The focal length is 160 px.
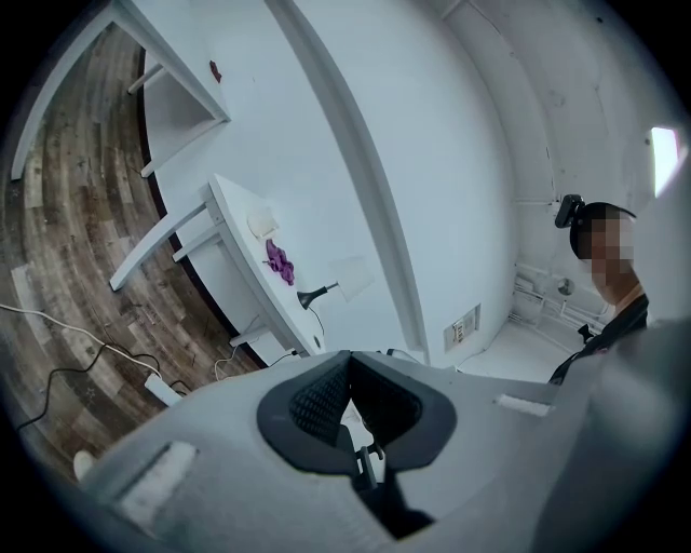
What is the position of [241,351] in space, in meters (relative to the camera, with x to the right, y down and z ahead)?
(-0.820, 0.620, 1.064)

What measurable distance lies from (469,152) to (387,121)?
0.768 metres

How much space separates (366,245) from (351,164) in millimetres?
543

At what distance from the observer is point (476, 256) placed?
1.249 m

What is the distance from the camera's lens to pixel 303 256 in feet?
3.353

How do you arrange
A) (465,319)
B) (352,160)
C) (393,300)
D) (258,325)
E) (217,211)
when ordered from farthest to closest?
1. (465,319)
2. (393,300)
3. (258,325)
4. (352,160)
5. (217,211)

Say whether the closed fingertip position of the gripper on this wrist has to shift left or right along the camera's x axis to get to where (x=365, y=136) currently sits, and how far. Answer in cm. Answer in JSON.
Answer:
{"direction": "right", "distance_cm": 10.0}

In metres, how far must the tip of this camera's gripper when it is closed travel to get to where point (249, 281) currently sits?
0.456

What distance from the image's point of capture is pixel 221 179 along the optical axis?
0.366 m

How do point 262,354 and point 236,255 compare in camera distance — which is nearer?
point 236,255

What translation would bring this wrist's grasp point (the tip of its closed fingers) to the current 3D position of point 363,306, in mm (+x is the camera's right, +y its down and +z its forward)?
(113, 211, 1116)

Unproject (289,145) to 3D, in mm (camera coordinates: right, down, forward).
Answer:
(-345, -759, 810)

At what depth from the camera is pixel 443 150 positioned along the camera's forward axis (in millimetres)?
909

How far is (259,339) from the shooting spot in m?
1.104

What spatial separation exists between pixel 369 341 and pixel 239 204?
132.8cm

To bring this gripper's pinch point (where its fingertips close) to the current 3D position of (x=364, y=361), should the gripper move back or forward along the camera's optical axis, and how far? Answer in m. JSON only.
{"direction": "back", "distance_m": 0.018}

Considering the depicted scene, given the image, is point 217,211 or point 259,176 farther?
point 259,176

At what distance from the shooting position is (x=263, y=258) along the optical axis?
506mm

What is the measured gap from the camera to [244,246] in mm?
412

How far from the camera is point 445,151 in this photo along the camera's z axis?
0.917m

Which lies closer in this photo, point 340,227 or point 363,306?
point 340,227

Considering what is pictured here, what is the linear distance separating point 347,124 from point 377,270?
1020 millimetres

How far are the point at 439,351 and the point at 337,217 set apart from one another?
1.615m

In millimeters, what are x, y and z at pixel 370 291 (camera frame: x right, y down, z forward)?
(175, 146, 1207)

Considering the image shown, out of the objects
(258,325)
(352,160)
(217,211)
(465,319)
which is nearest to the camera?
(217,211)

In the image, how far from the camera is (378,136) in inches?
31.05

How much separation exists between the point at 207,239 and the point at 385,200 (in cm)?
112.8
